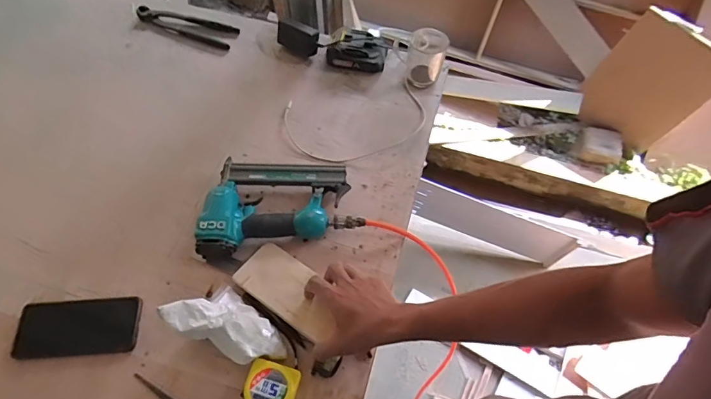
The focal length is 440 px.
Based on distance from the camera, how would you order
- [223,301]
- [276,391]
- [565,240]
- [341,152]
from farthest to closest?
[565,240] → [341,152] → [223,301] → [276,391]

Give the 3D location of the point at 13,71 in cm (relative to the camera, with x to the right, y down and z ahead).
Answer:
(-73.0, -27.3, 93.6)

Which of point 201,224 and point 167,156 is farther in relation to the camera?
point 167,156

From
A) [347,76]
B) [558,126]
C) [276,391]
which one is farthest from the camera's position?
[558,126]

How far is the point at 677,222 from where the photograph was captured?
310 mm

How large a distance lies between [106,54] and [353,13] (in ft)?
1.864

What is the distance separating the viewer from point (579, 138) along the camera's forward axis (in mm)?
2168

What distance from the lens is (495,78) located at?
237.1 cm

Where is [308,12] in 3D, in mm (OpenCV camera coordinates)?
(-101, -407, 952)

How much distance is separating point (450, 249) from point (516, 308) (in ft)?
4.037

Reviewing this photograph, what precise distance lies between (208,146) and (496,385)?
1.139m

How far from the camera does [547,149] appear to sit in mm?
2238

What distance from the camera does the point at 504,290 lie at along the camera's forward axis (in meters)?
0.477

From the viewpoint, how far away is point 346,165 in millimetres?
776

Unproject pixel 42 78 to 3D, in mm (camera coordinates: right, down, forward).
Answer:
(-663, -256, 928)

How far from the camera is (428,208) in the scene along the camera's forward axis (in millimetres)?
1566

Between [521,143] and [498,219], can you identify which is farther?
[521,143]

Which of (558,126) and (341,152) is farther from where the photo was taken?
(558,126)

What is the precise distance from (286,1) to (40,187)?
59.9 centimetres

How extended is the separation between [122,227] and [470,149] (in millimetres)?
1874

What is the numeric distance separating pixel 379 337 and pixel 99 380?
1.311 feet

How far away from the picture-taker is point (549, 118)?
7.466 ft

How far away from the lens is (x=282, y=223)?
27.09 inches
